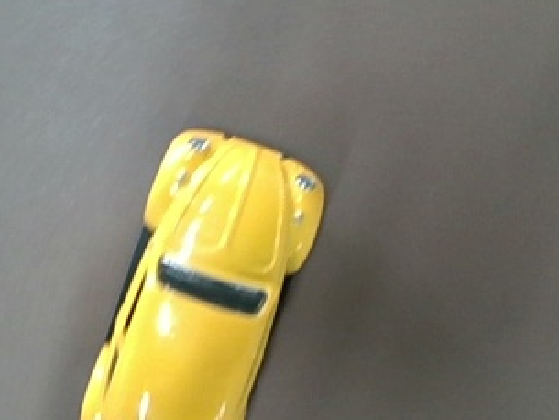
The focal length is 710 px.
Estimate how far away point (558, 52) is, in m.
0.22
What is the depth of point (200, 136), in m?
0.20
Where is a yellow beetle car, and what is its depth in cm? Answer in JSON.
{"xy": [235, 208], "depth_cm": 19.2}
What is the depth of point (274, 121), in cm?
21.5
